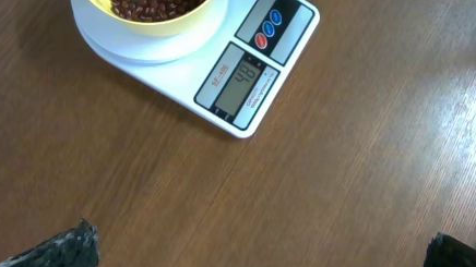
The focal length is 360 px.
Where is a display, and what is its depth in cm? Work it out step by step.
Position in the image: (242, 80)
Edges: (223, 111), (252, 65)
Apparent size = sqrt((252 - 223)**2 + (111 - 65)**2) = 54 px
Actual size ~ 5.1 cm
Depth = focal length * actual size / apparent size = 360 * 5.1 / 54 = 34.0 cm
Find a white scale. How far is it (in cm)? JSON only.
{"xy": [218, 67], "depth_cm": 32.7}
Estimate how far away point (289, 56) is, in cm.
34.2
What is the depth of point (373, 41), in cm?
36.9
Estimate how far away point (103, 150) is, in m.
0.326
